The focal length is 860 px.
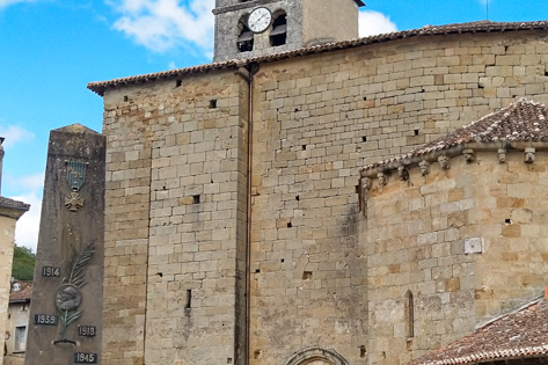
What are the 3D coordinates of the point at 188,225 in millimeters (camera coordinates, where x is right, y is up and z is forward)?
(-2221, -1119, 22403)

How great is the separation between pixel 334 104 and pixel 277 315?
17.9ft

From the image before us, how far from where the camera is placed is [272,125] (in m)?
22.6

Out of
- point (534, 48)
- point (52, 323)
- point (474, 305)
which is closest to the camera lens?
point (52, 323)

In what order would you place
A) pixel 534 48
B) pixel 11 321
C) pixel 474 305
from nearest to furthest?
1. pixel 474 305
2. pixel 534 48
3. pixel 11 321

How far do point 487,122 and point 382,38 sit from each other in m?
4.54

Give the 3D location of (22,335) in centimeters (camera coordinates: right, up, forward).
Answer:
(-1019, -621, 3486)

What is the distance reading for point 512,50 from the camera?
67.1ft

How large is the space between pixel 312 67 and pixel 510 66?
4.97 meters

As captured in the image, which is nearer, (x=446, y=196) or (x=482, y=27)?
(x=446, y=196)

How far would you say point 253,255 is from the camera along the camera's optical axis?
21960mm

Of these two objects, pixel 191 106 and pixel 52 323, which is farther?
pixel 191 106

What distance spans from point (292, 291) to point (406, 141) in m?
4.57

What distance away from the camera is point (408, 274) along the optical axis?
1662 centimetres

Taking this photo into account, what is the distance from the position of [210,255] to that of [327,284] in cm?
317

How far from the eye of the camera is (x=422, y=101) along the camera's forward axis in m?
20.6

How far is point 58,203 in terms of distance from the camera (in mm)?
7889

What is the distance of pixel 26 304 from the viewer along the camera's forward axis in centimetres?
3379

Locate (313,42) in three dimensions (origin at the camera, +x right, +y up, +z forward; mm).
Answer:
(1326, 4668, 29211)

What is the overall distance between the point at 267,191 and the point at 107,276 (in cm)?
496

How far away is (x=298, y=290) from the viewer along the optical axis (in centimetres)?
2104

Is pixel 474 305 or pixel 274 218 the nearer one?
pixel 474 305

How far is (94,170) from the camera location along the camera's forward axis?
8122 mm
